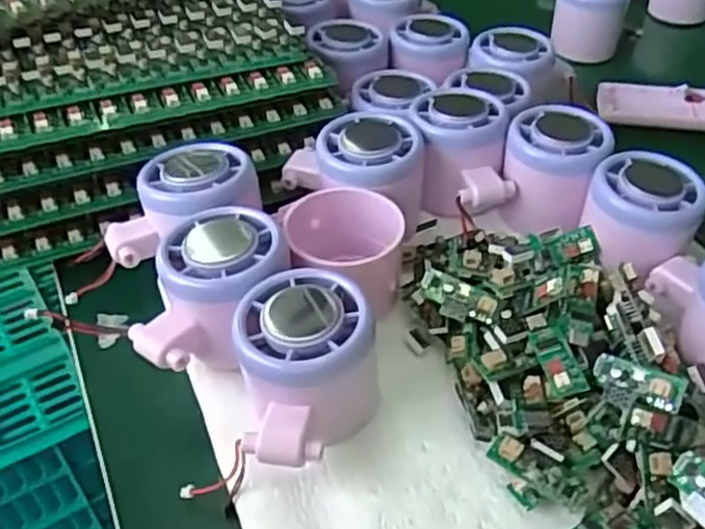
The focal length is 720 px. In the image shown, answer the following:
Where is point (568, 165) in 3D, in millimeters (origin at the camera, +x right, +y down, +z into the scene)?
(110, -50, 360)

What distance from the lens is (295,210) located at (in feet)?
1.20

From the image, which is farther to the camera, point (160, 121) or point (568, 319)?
point (160, 121)

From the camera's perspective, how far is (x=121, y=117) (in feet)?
1.26

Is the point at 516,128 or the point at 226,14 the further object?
the point at 226,14

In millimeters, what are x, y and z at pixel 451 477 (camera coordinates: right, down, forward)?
(41, 87, 288)

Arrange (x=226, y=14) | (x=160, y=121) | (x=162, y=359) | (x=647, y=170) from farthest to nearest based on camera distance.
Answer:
(x=226, y=14) → (x=160, y=121) → (x=647, y=170) → (x=162, y=359)

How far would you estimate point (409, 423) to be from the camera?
1.019ft

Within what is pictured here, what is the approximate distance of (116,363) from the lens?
1.209ft

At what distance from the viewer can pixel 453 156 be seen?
0.39 m

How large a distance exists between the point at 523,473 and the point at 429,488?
3.9 centimetres

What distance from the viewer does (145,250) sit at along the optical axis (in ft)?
1.18

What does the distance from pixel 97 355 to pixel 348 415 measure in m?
0.14

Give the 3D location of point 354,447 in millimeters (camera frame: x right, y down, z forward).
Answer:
(1, 78, 303)

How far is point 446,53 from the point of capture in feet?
1.60

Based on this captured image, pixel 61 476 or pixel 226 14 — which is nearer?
pixel 226 14

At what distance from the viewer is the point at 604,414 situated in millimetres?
281

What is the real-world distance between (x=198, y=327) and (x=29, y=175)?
0.449ft

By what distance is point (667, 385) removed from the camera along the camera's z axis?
27.3cm

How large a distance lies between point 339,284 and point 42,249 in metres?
0.19

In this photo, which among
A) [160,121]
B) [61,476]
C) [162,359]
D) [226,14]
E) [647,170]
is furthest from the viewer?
[61,476]

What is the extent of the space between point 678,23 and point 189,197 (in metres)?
0.52

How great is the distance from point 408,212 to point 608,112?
7.70 inches
